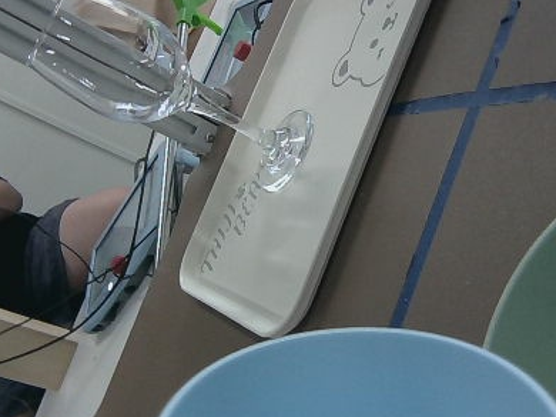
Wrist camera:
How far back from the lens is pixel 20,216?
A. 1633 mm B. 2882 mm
A
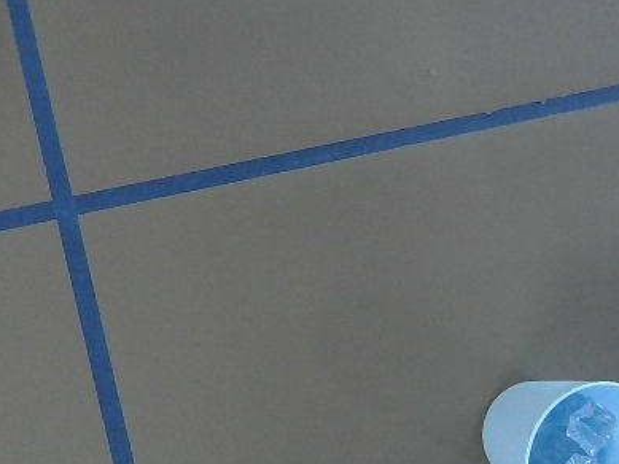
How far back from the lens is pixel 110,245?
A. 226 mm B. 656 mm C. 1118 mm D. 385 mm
D
